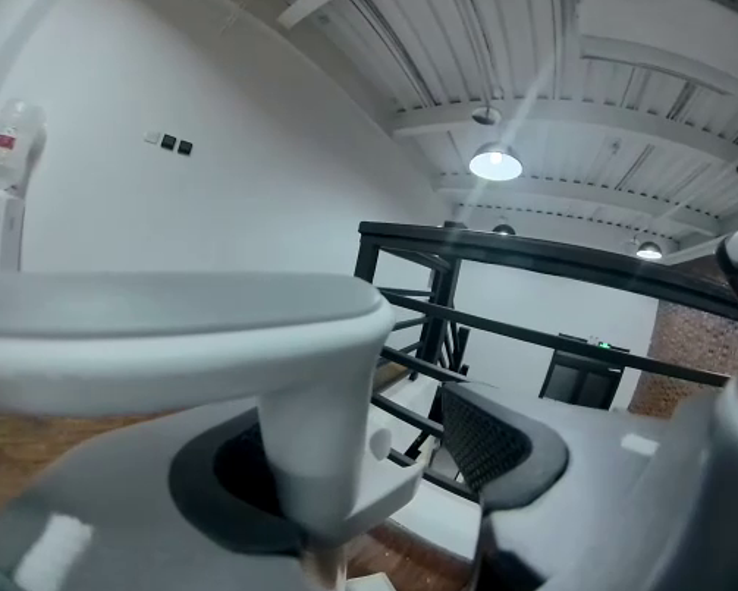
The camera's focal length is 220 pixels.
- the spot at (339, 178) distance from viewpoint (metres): 2.19
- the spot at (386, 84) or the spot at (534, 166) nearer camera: spot at (386, 84)
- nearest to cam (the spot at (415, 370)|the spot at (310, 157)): spot at (415, 370)
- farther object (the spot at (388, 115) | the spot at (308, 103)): spot at (388, 115)
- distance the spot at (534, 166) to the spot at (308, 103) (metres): 3.47
